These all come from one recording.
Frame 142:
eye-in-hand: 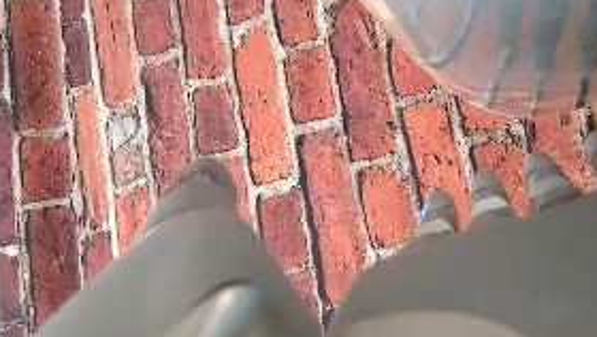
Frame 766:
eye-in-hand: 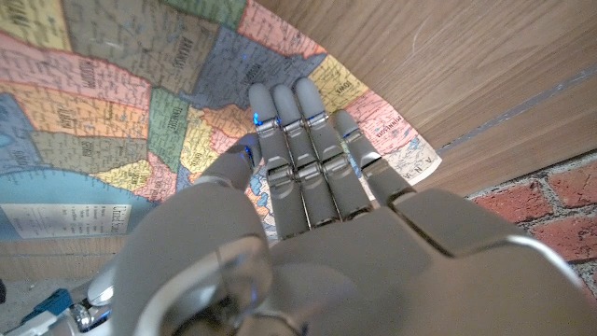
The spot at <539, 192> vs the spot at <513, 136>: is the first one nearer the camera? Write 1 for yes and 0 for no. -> 0
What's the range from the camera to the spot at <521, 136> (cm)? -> 23.8
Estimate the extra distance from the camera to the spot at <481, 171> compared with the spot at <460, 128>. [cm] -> 9.0
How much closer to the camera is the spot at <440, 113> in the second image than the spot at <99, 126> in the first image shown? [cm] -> 56.3
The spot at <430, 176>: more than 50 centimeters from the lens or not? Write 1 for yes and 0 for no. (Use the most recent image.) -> 0
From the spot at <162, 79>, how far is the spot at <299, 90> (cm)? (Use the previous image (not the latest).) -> 20.0
